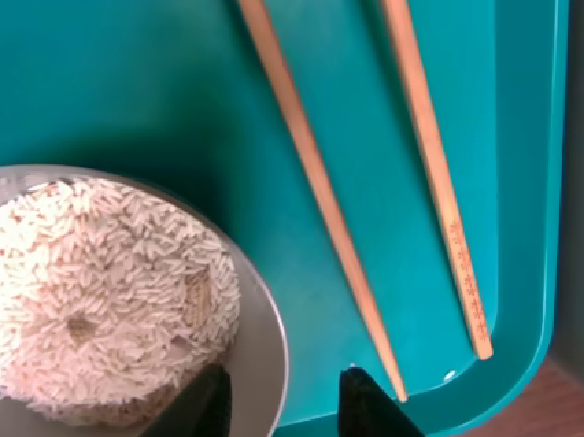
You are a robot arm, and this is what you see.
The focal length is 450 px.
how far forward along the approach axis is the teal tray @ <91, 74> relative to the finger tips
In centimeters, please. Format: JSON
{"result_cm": 7.5}

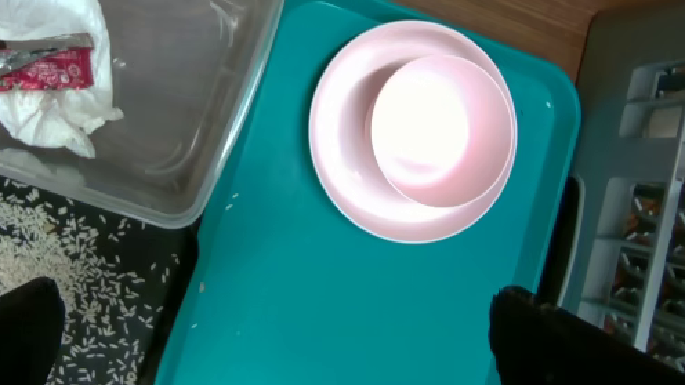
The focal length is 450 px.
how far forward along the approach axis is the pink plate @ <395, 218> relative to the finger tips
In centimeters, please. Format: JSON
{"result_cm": 24.5}

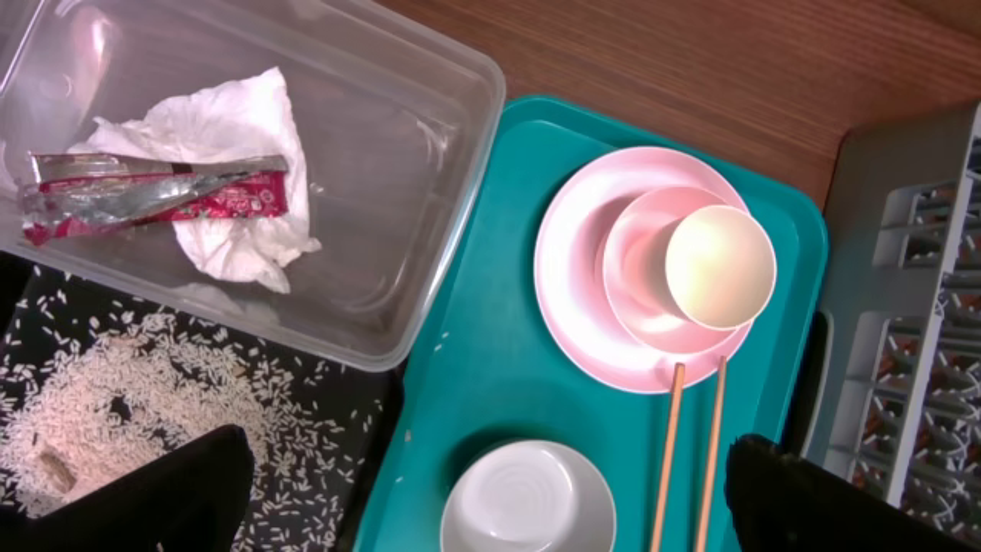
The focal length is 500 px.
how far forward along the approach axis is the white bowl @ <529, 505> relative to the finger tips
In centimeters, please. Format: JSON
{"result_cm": 19.0}

